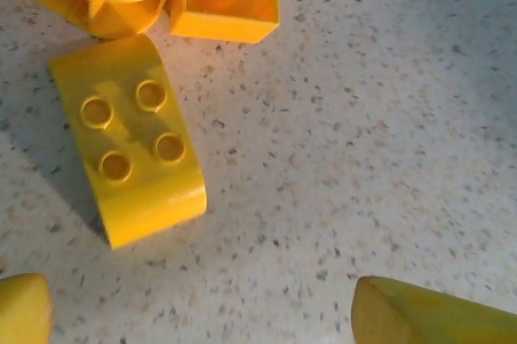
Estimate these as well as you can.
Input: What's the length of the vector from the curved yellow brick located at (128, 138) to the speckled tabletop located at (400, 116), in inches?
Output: Estimated: 4.4 inches.
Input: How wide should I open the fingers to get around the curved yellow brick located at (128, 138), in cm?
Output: My estimate is 3.1 centimetres.
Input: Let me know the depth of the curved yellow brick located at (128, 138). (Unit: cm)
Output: 12.7 centimetres from the camera.
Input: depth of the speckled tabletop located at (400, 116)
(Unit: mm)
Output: I'd say 174 millimetres.
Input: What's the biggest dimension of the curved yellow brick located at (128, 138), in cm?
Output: It's about 5.9 centimetres long.
